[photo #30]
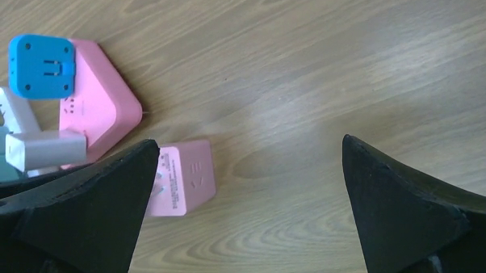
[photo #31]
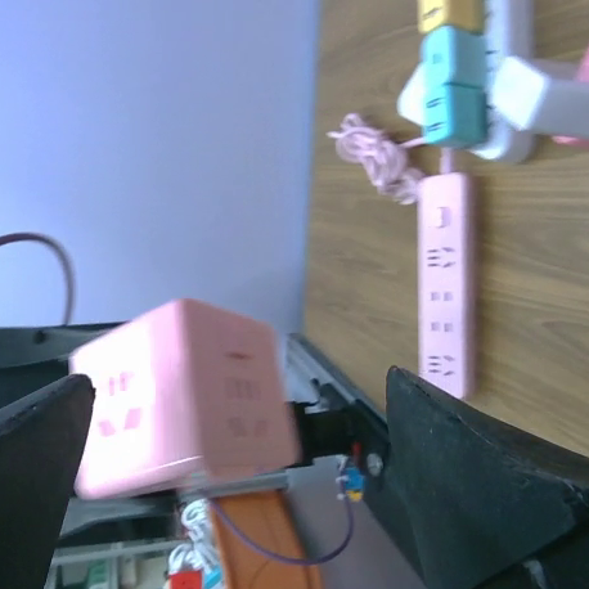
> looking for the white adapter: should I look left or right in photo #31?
right
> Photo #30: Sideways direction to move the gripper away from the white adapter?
right
